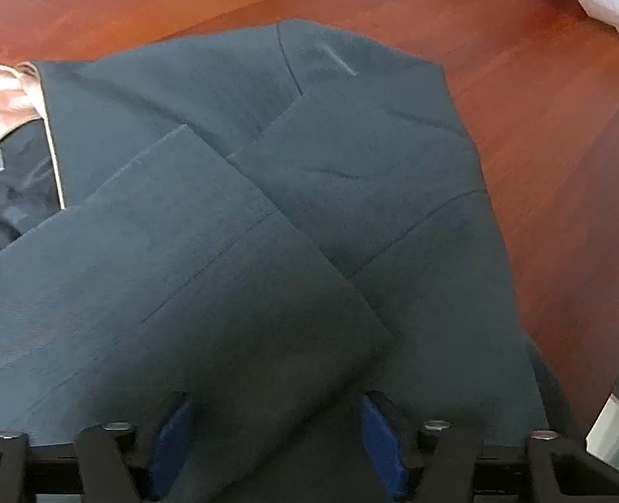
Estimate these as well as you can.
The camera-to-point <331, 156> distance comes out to 8 in.
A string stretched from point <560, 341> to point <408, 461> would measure 6 in.
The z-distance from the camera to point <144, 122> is 9 in.
